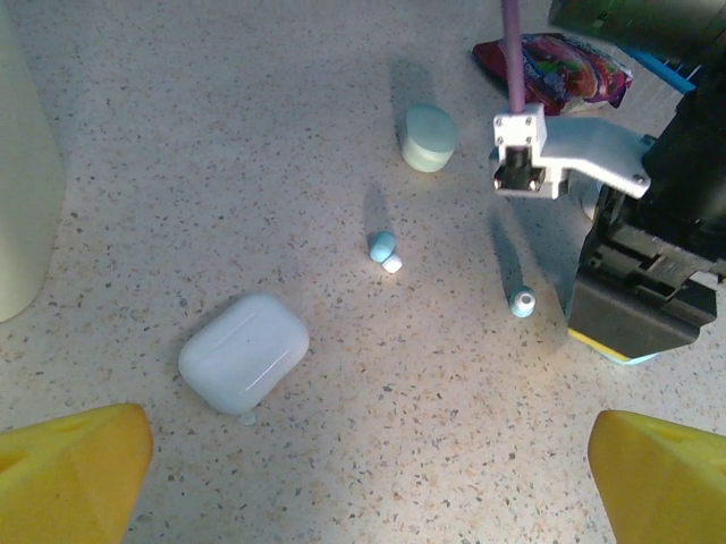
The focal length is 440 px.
sensor-to-pixel (602, 281) distance:
21.5 cm
pixel (625, 112)–pixel (602, 281) distance:
36.9 cm
range pixel (469, 491) to pixel (115, 272):
21.5 cm
depth diff pixel (625, 112) - pixel (652, 394):
20.9 cm
line length pixel (652, 394) to pixel (50, 351):
34.0 cm
pixel (469, 491) distance from viewpoint:
21.6 cm
pixel (115, 272) depth value:
23.6 cm
